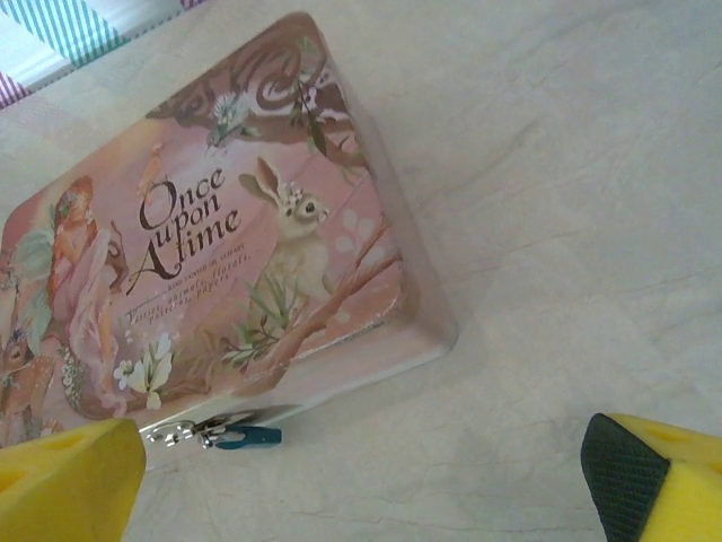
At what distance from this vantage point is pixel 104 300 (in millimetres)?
222

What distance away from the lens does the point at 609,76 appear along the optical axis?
23.3cm

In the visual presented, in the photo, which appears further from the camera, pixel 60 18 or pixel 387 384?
pixel 60 18

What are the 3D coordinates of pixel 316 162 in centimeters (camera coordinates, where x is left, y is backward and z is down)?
(1.7, -18.7, -4.7)

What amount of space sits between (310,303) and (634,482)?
0.373 feet

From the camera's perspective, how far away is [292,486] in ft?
0.785

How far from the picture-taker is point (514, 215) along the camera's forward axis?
23.2 centimetres

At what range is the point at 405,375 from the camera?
0.759 feet

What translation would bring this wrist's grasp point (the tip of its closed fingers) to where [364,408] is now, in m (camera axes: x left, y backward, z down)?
(-0.003, -0.143, 0.037)

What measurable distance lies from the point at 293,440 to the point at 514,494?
118 mm

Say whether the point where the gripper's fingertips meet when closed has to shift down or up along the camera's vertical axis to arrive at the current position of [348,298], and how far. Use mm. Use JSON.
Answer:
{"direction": "up", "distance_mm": 26}

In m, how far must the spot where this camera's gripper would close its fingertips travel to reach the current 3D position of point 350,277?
0.078

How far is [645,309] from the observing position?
0.635 feet

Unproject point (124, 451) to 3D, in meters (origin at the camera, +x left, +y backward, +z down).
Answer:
(0.047, -0.088, 0.036)

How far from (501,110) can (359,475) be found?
0.709 feet

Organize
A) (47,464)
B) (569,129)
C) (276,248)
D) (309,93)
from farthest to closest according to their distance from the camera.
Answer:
(569,129), (309,93), (276,248), (47,464)

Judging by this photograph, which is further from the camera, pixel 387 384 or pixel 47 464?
pixel 387 384

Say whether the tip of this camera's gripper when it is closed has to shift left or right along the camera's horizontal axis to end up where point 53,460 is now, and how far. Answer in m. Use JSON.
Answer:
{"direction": "left", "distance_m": 0.052}

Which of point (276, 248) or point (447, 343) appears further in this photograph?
point (447, 343)

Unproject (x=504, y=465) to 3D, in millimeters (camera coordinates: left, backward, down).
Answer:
(-67, -199, 87)

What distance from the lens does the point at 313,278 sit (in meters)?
0.170

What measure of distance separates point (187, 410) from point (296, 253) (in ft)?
0.252

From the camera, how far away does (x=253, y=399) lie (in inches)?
7.34

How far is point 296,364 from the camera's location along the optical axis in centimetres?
16.3

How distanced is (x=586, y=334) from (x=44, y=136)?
569mm

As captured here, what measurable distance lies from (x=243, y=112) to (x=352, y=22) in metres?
0.166

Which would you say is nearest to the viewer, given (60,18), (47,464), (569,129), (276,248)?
(47,464)
